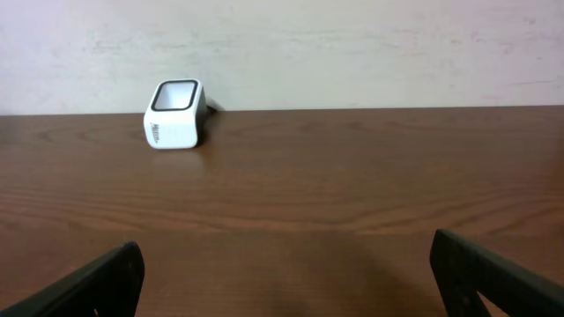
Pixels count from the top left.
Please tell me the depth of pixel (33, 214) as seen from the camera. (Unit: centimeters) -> ~36.8 cm
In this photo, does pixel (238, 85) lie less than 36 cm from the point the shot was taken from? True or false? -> False
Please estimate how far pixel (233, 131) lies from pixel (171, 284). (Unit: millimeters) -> ~319 mm
